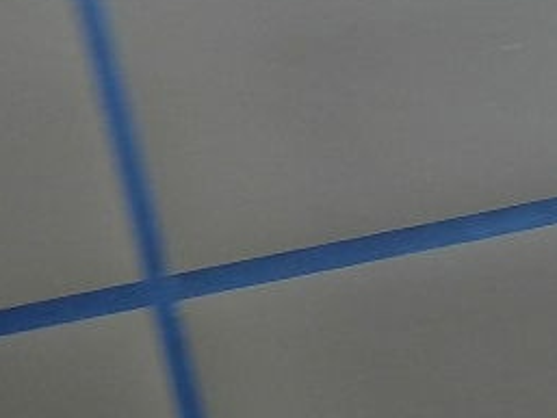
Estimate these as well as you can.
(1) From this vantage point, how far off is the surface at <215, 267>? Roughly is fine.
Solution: It's about 38 centimetres away.
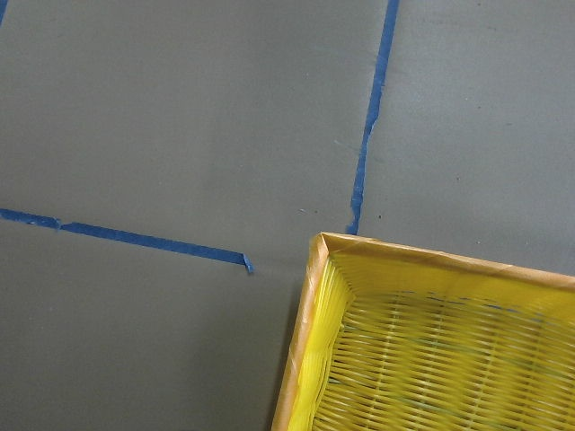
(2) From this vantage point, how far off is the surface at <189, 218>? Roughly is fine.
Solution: It's about 38 centimetres away.
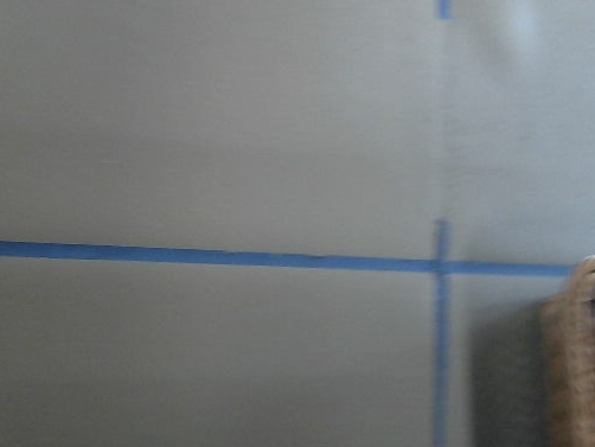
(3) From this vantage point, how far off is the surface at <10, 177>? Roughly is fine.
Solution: It's about 37 centimetres away.
